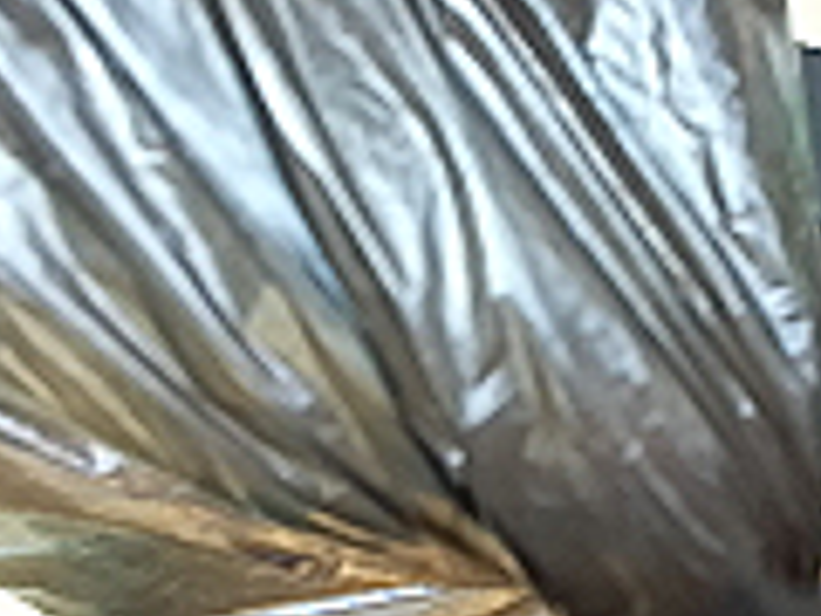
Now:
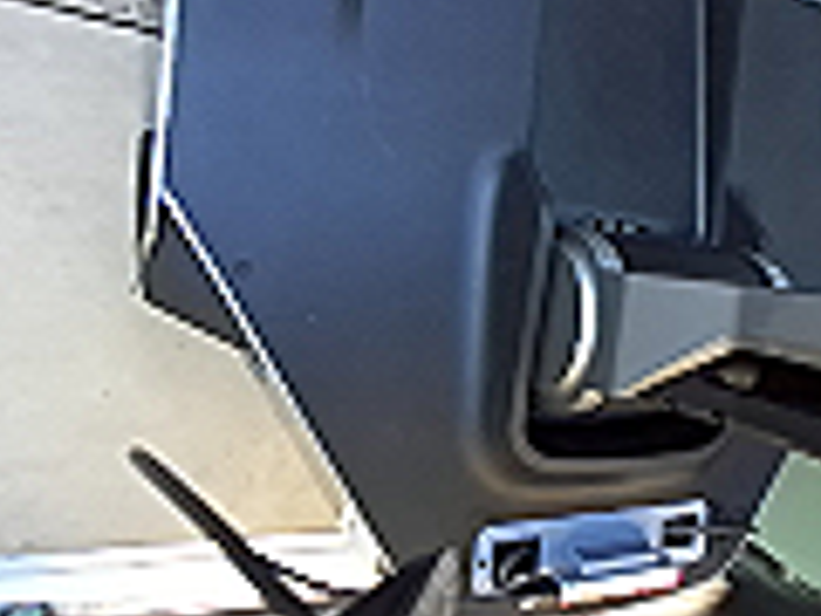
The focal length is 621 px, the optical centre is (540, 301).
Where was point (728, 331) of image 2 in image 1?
moved
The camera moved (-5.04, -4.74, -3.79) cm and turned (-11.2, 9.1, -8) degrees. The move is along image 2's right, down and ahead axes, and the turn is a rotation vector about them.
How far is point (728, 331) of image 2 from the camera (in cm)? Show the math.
In image 1: it moved, so can't triangulate
Estimated depth ~ 28.4 cm
